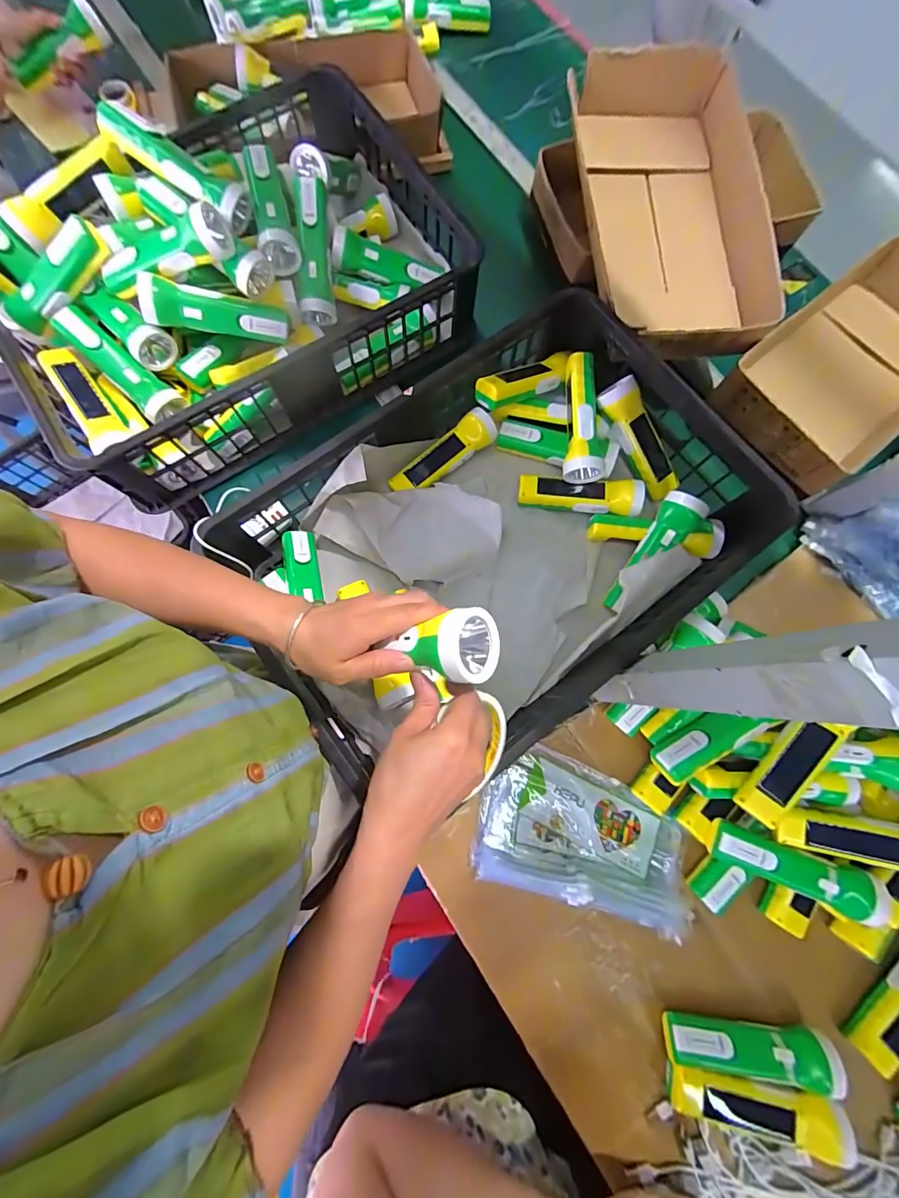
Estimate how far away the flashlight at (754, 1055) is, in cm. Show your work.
Endpoints: (662, 1030), (845, 1070)
Physical size ≈ 20.4 cm
Size in the image = √((845 − 662)² + (1070 − 1030)²) = 187 px
Focal length ≈ 430 px
Distance from the camera = focal length × physical size ÷ size in the image = 430 × 20.4 ÷ 187 = 46.9 cm
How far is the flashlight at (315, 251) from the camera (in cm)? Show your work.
Endpoints: (305, 175), (319, 327)
Physical size ≈ 21.7 cm
Size in the image = √((319 − 305)² + (327 − 175)²) = 153 px
Distance from the camera = focal length × physical size ÷ size in the image = 430 × 21.7 ÷ 153 = 61.0 cm
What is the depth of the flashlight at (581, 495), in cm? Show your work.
Endpoints: (518, 492), (645, 499)
Physical size ≈ 18.2 cm
Size in the image = √((645 − 518)² + (499 − 492)²) = 127 px
Distance from the camera = focal length × physical size ÷ size in the image = 430 × 18.2 ÷ 127 = 61.6 cm
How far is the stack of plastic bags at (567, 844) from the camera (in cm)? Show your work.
Endpoints: (480, 803), (682, 867)
Physical size ≈ 25.5 cm
Size in the image = √((682 − 480)² + (867 − 803)²) = 212 px
Distance from the camera = focal length × physical size ÷ size in the image = 430 × 25.5 ÷ 212 = 51.7 cm
